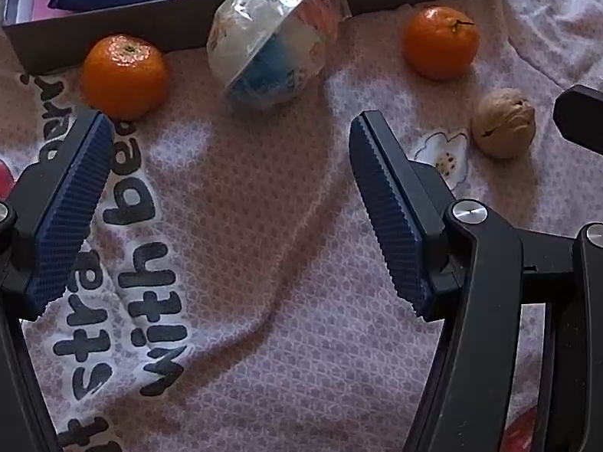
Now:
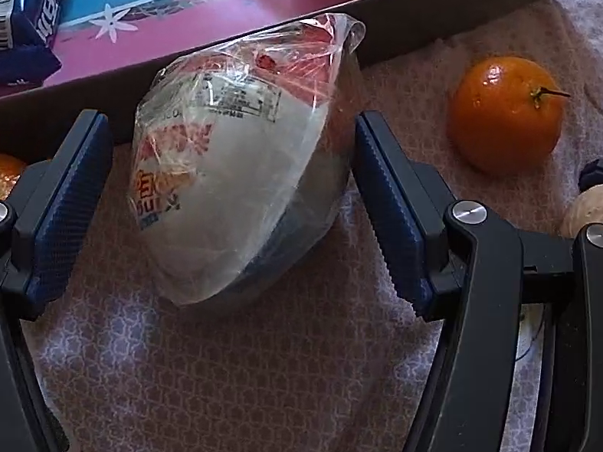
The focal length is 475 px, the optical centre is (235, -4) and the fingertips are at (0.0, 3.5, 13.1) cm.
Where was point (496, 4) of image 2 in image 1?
out of view
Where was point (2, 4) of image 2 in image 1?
out of view
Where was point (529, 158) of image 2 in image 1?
[455, 67]
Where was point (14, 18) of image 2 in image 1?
out of view
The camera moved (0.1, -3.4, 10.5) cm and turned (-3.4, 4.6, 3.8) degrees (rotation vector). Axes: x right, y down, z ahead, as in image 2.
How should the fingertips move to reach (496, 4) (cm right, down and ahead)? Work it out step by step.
Same point in image 1: out of view, so can't triangulate
Depth ≈ 17.1 cm
Right of the camera ≈ 10.5 cm
Down from the camera ≈ 0.3 cm
From the fingertips = (right, down, depth) − fingertips = (10.5, 0.3, 17.1) − (0.0, 3.5, 13.1) = (10.5, -3.2, 4.0) cm
Between the fingers? no
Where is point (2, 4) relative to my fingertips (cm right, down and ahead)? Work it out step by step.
Same point in image 1: out of view, so can't triangulate
Depth ≈ 14.9 cm
Right of the camera ≈ -8.0 cm
Down from the camera ≈ 0.3 cm
From the fingertips = (right, down, depth) − fingertips = (-8.0, 0.3, 14.9) − (0.0, 3.5, 13.1) = (-8.0, -3.2, 1.8) cm
Between the fingers? no
